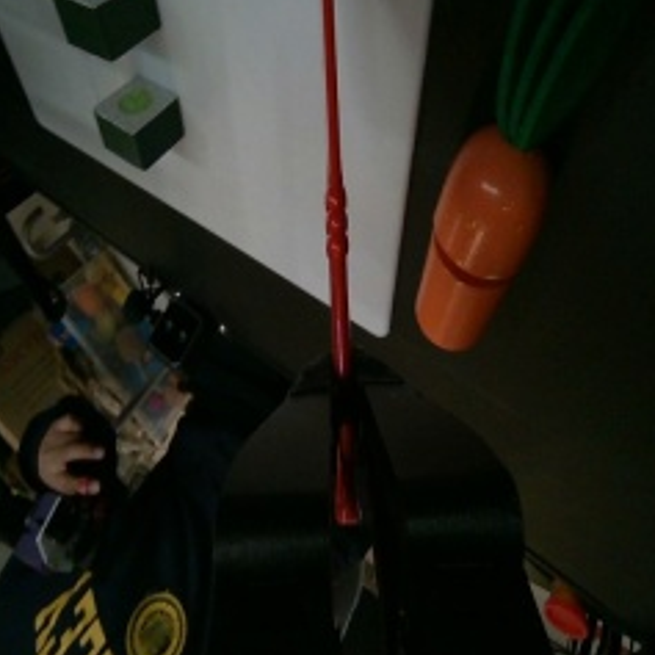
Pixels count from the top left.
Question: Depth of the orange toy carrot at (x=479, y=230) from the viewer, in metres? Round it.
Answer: ~0.16 m.

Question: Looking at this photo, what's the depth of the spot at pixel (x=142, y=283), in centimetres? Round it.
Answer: ~44 cm.

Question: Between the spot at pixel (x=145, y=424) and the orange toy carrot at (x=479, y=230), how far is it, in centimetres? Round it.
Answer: ~111 cm.

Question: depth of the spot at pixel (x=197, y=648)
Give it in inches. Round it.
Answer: ~21 in.

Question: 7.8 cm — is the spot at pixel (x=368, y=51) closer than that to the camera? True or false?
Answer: False.

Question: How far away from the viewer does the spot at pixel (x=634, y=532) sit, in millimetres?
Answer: ~234 mm.

